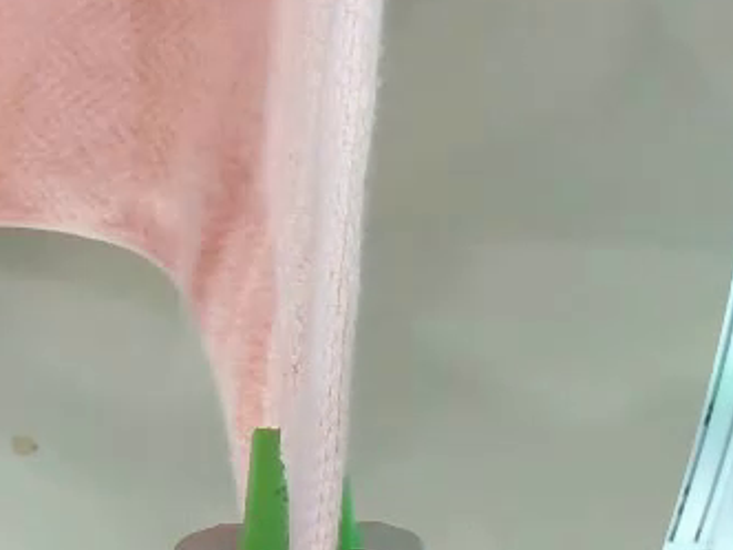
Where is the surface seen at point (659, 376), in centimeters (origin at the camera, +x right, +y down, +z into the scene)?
(21.0, 7.3, 54.7)

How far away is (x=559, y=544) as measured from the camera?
1.906ft

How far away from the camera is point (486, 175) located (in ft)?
1.666

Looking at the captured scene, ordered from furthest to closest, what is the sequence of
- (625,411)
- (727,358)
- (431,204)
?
1. (727,358)
2. (625,411)
3. (431,204)

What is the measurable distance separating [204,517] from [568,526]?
274 mm

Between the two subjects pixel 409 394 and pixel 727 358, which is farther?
pixel 727 358

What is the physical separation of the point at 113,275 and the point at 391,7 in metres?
0.252

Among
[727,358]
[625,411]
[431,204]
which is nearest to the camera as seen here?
[431,204]

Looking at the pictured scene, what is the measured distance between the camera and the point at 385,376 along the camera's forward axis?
54.1 centimetres

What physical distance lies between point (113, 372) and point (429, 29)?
312mm

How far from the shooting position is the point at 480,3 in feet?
1.574

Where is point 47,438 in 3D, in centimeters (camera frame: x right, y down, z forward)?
(-23.2, 12.1, 54.8)

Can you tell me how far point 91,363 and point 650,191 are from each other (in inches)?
15.72

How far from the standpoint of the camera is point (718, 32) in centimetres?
48.7

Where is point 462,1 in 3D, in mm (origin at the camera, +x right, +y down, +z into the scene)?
(62, -170, 479)

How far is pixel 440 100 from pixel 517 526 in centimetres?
31.5

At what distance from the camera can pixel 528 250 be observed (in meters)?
0.522

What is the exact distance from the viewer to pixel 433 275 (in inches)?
20.62

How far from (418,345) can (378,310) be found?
0.037m

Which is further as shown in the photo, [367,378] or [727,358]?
[727,358]

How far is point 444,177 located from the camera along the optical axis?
0.508 metres

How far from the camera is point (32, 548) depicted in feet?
1.878
